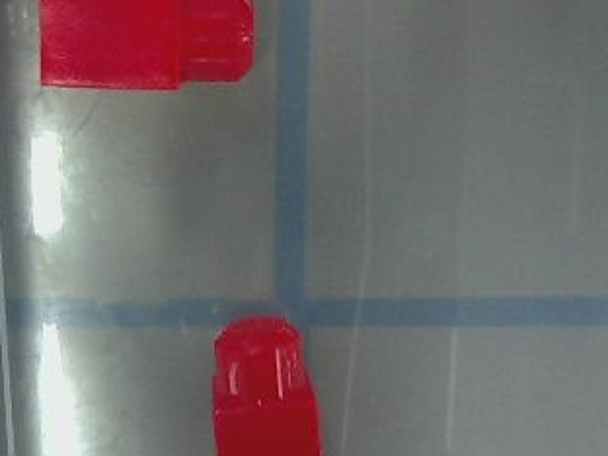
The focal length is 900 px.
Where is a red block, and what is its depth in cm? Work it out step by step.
Position in the image: (269, 447)
Endpoints: (215, 425), (316, 415)
Size in the image = sqrt((316 - 215)^2 + (425 - 415)^2) = 101 px
Real size ≈ 2.9 cm
Distance from the camera = focal length * real size / size in the image = 900 * 2.9 / 101 = 25.8 cm
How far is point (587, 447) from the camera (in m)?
0.299
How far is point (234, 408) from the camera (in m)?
0.259
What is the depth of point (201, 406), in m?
0.293
